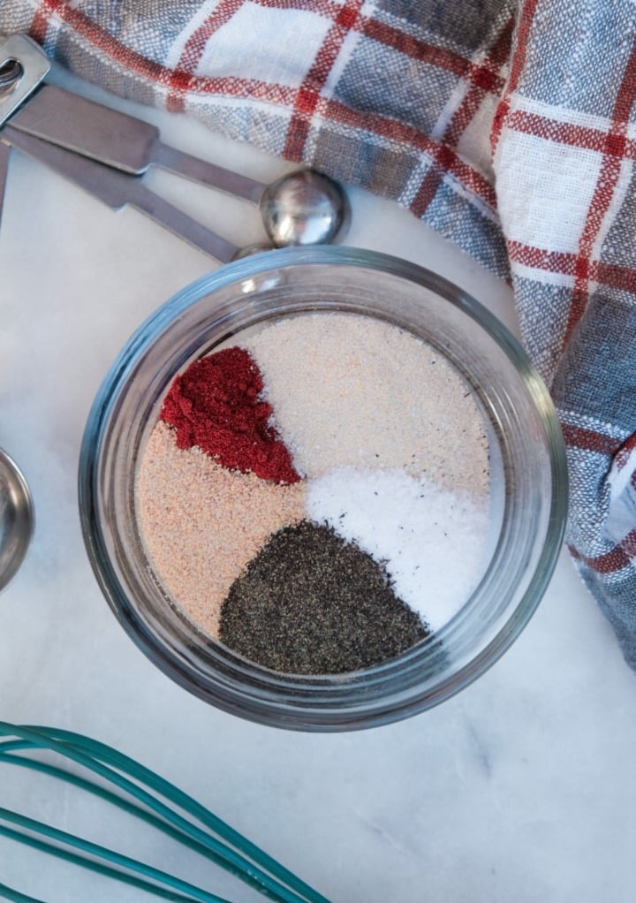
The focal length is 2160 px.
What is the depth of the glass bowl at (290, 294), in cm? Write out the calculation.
Endpoints: (77, 489), (569, 489)
Actual size ~ 12.8 cm
Size in pixels = 569 - 77 = 492 px
Distance from the camera = focal length * actual size / size in pixels = 2160 * 12.8 / 492 = 56.2 cm
